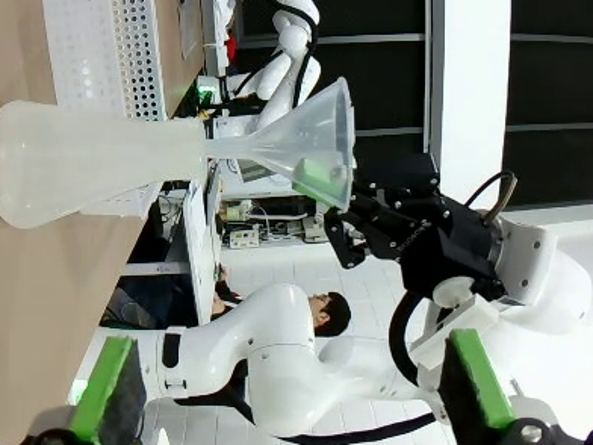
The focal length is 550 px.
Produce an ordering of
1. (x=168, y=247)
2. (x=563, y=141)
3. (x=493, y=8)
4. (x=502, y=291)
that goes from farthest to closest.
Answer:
(x=563, y=141) > (x=493, y=8) > (x=168, y=247) > (x=502, y=291)

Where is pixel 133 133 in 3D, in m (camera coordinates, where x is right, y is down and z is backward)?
(-0.118, -0.063, -0.381)

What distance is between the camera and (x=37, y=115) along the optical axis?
0.38 metres

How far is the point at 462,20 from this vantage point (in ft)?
13.43

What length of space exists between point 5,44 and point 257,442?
3096 mm

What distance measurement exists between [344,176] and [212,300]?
6.802ft

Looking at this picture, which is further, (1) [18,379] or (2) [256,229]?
(2) [256,229]

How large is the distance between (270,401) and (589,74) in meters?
4.92

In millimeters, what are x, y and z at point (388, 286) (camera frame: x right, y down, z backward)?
(773, 547, -4577)

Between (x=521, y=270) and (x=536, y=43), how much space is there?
181.99 inches

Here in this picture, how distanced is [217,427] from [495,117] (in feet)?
11.02

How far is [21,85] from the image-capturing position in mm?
429

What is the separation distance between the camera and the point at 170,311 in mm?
2384

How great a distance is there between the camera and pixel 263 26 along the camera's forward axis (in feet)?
13.19

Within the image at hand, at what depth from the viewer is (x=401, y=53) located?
4.42 meters

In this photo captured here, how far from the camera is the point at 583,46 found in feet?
14.29

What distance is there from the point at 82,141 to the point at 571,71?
5057 millimetres

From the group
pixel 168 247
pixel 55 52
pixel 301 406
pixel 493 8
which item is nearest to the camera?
pixel 55 52

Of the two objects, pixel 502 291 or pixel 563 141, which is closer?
pixel 502 291

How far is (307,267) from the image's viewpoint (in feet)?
15.70

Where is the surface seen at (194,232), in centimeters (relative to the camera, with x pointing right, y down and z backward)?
(-37.8, 3.8, -201.0)

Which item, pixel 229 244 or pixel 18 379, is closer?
pixel 18 379

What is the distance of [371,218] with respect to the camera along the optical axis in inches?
17.21
